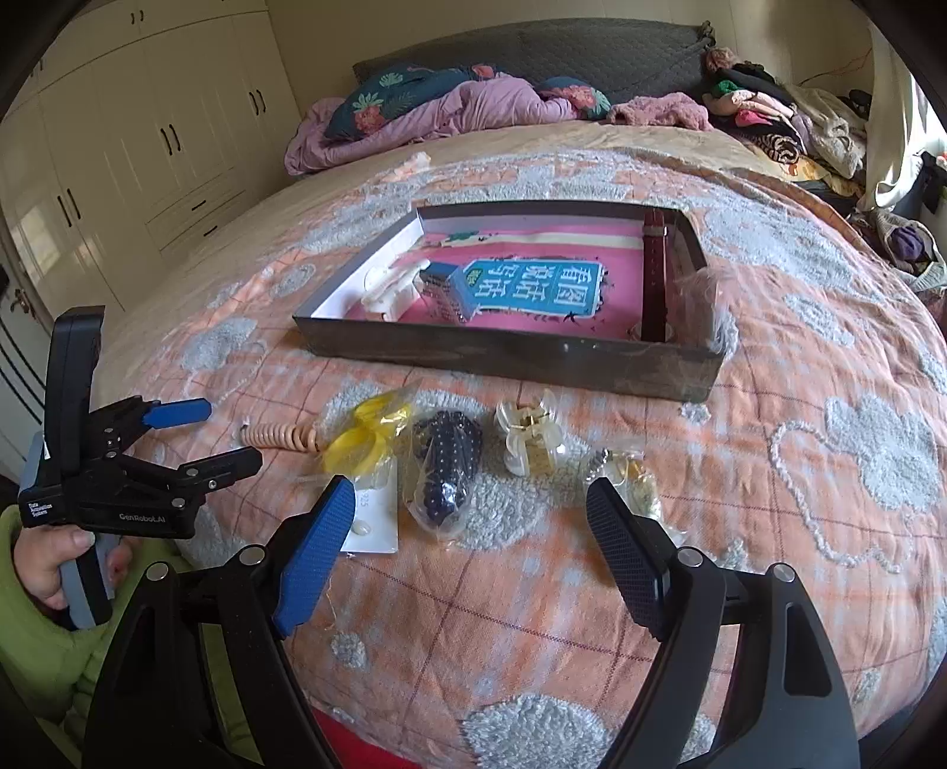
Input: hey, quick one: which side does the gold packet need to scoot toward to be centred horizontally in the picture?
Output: Left
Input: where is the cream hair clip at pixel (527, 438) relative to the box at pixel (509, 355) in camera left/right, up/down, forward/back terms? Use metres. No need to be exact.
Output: 0.01m to the right, 0.04m down, 0.03m back
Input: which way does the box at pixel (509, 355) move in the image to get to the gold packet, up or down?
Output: Down
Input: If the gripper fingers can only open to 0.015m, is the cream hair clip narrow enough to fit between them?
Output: No
